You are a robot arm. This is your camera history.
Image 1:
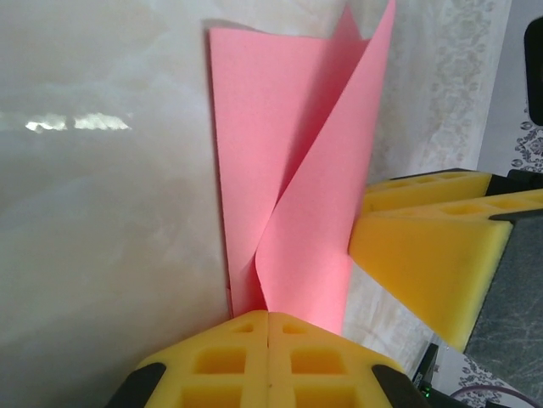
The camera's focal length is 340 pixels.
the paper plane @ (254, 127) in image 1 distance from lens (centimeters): 8.0
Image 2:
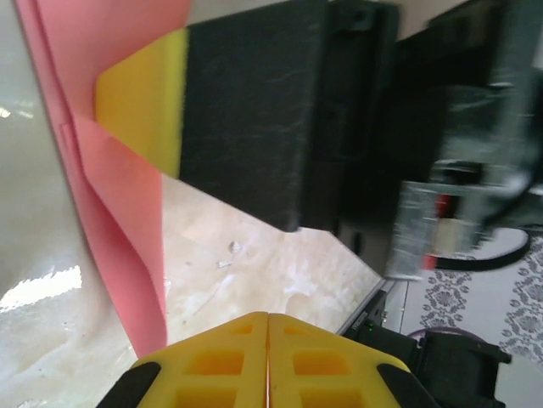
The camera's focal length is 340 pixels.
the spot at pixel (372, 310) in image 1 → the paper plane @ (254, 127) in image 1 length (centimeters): 15.9
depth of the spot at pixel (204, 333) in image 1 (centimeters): 7.7
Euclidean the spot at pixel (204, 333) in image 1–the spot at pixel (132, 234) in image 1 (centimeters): 3.0
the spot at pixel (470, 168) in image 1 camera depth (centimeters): 42.0
